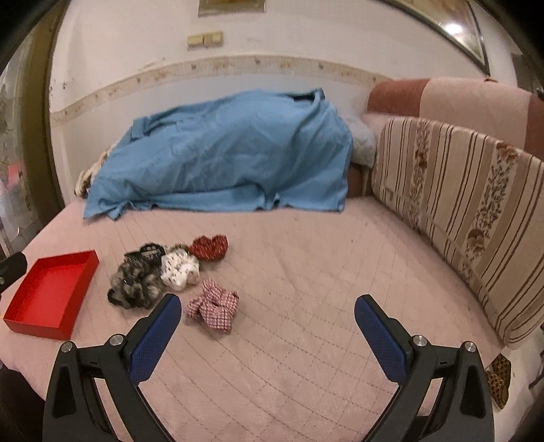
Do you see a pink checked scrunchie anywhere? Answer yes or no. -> Yes
